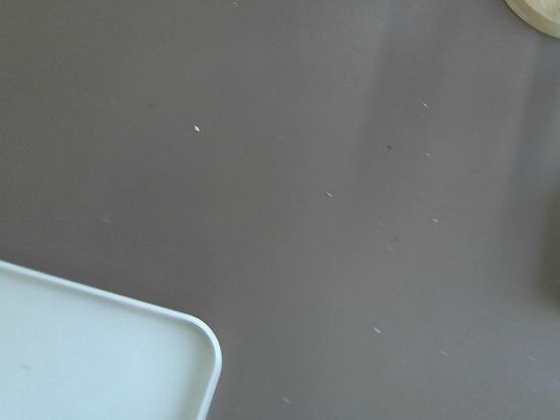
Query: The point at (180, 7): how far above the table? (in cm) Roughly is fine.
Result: 0 centimeters
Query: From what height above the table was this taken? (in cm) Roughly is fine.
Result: 36 centimeters
